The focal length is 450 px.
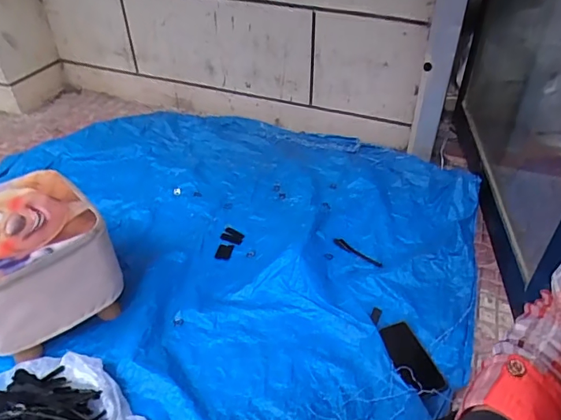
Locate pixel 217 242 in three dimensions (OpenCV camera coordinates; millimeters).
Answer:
(-159, 83, 1158)

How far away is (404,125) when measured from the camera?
1439mm

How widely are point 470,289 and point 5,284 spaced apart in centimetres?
91.8

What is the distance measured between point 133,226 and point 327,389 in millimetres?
657

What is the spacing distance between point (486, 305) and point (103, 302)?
82.7cm

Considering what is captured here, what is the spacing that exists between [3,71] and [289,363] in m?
1.390

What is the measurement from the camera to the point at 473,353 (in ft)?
2.912

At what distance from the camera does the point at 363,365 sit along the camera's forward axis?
86.5 centimetres

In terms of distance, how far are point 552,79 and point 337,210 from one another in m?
0.857

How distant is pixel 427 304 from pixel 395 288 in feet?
0.258

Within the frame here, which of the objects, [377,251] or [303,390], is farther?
[377,251]

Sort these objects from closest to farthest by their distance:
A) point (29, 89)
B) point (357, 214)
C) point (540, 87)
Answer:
point (357, 214)
point (540, 87)
point (29, 89)

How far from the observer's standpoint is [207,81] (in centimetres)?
155.3

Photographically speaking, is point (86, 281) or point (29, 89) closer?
point (86, 281)

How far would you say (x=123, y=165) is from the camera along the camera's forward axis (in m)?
1.352

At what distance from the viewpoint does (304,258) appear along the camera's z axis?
1.043 m

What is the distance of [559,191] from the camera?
4.299 ft

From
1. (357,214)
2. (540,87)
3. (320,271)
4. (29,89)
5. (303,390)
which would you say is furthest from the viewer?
(29,89)

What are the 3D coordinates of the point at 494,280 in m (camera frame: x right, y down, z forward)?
(0.523, 0.171, 1.051)

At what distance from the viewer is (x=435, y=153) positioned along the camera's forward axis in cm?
142.5

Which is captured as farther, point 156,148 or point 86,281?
point 156,148

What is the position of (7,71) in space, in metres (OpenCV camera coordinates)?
(-0.909, -0.463, 1.574)

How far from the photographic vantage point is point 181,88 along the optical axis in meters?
1.623
